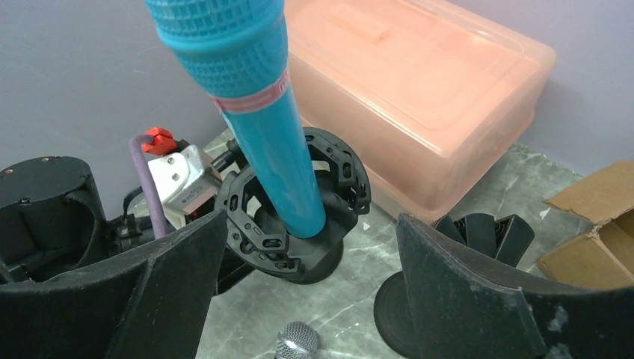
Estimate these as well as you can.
Is the arm lined up on the teal microphone near <254, 112>, give or take 0.7 inches?
[1] No
[2] Yes
1

How long is a straight line from the fingertips to the empty clip near <482, 232>?
[1] 9.7 inches
[2] 3.9 inches
[3] 6.1 inches
2

Along the line the hand is pointing, how far ahead of the fingertips does the teal microphone near <254, 112> lie?
[1] 1.2 inches
[2] 1.8 inches
1

